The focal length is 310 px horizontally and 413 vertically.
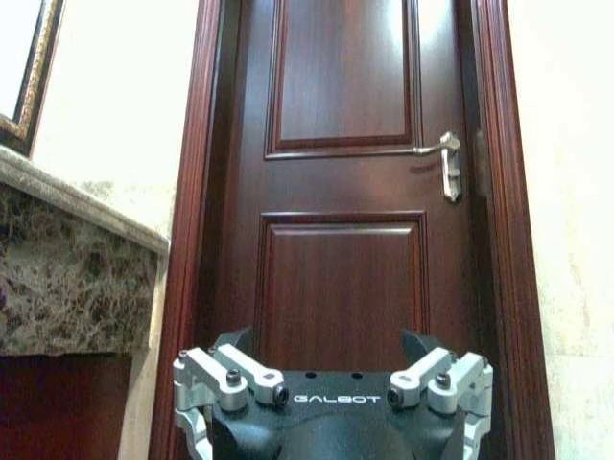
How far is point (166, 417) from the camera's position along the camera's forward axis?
0.723 meters

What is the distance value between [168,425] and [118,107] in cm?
71.1

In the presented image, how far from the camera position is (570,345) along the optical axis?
64.0 centimetres

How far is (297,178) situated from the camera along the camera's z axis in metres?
0.916

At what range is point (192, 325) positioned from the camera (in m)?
0.775

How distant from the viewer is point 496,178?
721 millimetres

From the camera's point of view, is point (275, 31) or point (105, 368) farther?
point (275, 31)

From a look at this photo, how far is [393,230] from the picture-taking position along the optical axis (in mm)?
844

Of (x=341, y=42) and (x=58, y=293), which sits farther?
(x=341, y=42)

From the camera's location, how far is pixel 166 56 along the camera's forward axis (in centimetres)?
97.1

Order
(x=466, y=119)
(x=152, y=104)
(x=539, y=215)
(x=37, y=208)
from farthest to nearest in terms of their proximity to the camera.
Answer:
(x=152, y=104) > (x=466, y=119) > (x=539, y=215) > (x=37, y=208)

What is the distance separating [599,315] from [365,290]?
0.489 metres

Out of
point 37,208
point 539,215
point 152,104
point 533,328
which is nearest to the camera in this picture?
point 37,208

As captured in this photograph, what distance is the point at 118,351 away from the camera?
65.8 cm

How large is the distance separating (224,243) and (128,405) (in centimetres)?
38.1

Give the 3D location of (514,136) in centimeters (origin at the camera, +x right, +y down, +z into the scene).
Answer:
(47.2, -17.0, 72.7)

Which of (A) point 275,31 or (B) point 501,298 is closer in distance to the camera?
(B) point 501,298

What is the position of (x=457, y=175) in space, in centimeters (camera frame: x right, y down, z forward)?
(38.8, -11.6, 83.5)

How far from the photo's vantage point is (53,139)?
0.901m

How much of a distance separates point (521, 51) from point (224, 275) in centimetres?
89.7

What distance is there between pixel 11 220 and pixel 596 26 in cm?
124.4

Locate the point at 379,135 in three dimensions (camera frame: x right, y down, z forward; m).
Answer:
(0.194, -0.213, 0.905)

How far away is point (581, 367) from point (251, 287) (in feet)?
2.495
